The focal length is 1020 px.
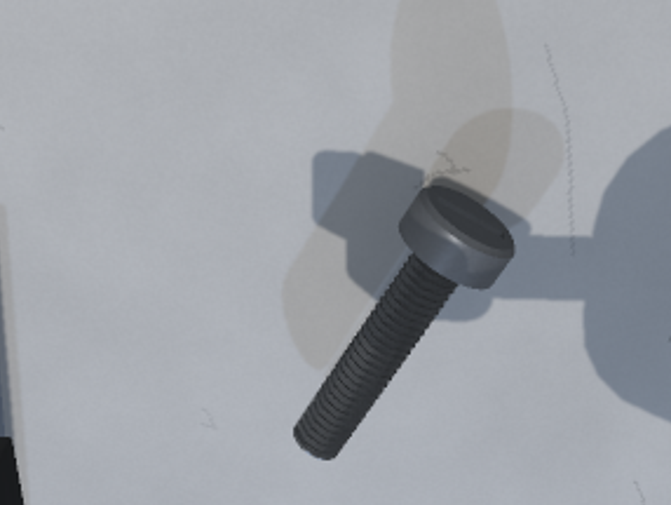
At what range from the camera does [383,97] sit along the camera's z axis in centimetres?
17.1

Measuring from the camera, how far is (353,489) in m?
0.21

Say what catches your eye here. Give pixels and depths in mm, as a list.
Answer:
- bolt (444, 257): 163 mm

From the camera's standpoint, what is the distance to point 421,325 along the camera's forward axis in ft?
0.58

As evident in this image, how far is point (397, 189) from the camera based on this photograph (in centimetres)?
17.8

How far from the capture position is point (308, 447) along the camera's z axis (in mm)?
188

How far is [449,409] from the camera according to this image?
0.20 metres

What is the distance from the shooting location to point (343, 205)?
18.0cm
